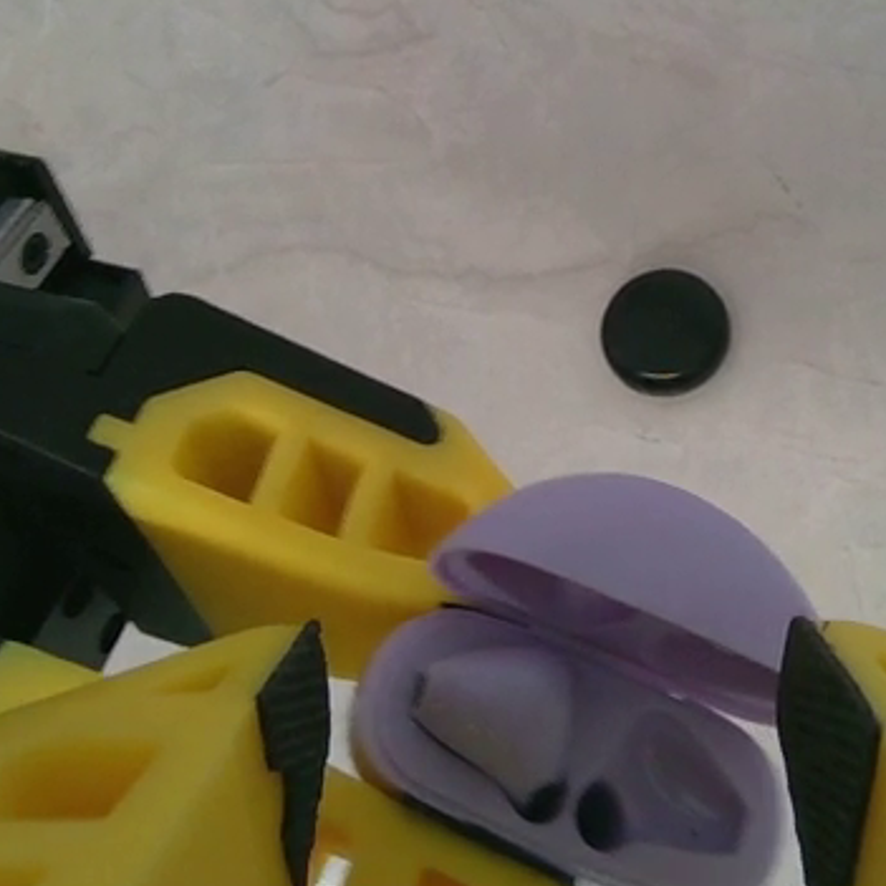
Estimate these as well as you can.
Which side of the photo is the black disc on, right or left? Right.
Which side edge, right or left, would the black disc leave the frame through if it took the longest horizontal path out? Left.
